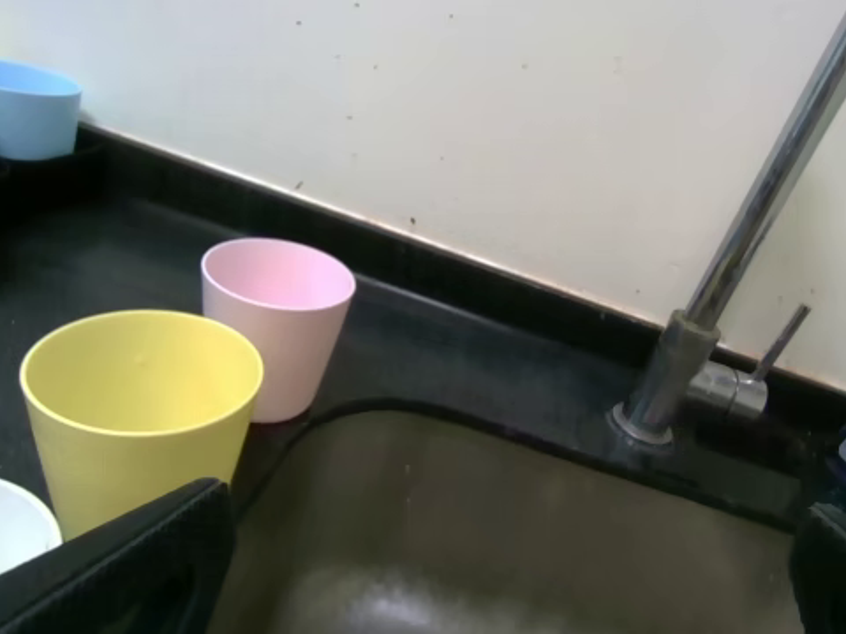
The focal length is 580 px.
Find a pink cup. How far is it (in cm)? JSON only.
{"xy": [277, 287], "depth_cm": 34.1}
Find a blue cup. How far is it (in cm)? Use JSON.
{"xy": [23, 111], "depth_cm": 40.9}
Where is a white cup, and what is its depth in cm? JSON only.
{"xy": [4, 522], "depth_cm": 23.5}
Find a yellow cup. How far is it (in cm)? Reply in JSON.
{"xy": [140, 377], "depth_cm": 24.7}
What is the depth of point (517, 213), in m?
0.492
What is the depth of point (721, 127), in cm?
44.7
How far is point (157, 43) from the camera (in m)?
0.457
